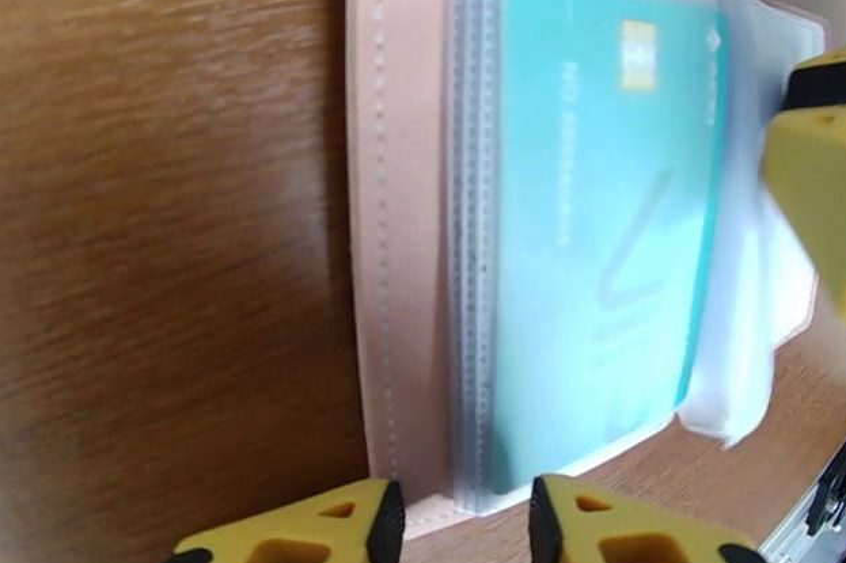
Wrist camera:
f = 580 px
Hey, can you tell whether the gripper is left or right of the teal card seen at (606, 228) in this picture? left
In the photo, is the teal card seen at (606, 228) right or left of the card holder seen at (394, 187)? right
For the gripper to avoid the teal card seen at (606, 228), is the correct image-space direction down or up? down
which vertical way in the frame should the gripper move to line up with the card holder seen at (394, 187)? up
